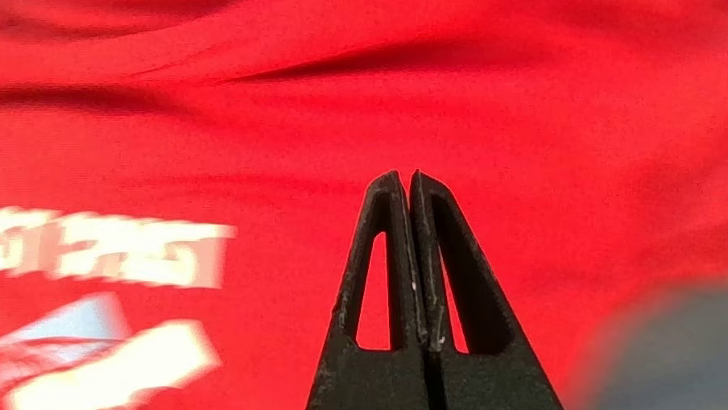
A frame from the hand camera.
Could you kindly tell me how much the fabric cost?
Sorry, the photo can't show its price.

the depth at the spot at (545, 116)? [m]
0.201 m

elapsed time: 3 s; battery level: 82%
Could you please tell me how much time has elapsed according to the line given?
The elapsed time is 3 s.

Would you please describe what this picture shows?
A black two-fingered gripper is in front of bright red fabric with soft folds, with blurry pale printed shapes on the left and a blurry grey shape at the lower right.

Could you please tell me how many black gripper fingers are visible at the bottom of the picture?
There are two black gripper fingers.

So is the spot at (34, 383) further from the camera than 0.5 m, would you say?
nope

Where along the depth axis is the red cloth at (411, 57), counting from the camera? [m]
0.199 m

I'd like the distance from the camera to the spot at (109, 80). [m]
0.209 m

